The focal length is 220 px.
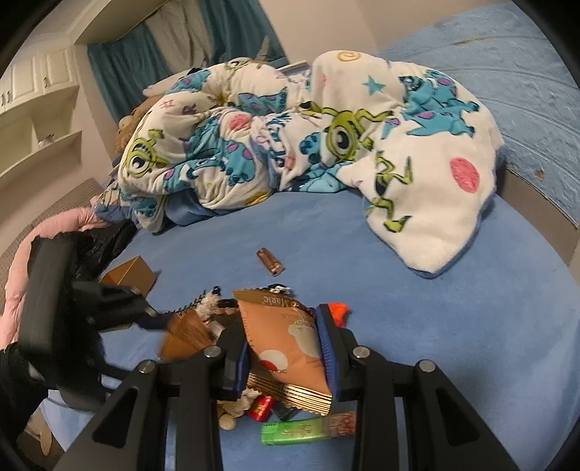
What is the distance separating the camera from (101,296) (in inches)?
6.05

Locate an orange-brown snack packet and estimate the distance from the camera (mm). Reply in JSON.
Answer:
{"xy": [286, 348], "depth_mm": 88}

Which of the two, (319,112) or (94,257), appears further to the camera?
(94,257)

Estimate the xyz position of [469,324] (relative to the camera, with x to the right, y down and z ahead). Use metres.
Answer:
(0.173, 0.070, 0.149)

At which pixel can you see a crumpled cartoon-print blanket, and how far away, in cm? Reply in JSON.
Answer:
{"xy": [308, 145], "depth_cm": 55.1}

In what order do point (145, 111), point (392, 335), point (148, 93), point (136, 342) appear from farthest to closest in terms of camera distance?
point (148, 93)
point (145, 111)
point (136, 342)
point (392, 335)

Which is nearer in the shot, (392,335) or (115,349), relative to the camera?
(392,335)

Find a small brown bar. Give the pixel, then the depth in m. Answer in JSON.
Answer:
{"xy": [270, 262], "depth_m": 0.354}

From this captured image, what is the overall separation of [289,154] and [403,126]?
32.6 cm

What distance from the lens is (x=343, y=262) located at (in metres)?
0.30

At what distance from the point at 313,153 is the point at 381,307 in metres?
0.46

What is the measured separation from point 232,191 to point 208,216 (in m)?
0.16

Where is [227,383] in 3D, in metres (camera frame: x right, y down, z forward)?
(-0.020, 0.046, 0.066)

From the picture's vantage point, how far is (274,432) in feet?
0.47

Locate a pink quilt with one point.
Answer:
(51, 224)

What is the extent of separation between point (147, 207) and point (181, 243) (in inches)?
10.39

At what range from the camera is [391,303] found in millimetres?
215

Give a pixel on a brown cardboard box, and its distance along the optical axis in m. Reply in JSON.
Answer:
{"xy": [129, 274], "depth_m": 0.432}

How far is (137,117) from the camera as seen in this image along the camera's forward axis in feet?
3.37

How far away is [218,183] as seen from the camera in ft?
1.98

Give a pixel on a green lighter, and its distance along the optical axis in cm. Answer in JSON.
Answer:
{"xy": [295, 433], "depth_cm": 13.8}

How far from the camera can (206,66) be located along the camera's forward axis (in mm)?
1233

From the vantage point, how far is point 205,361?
0.07m
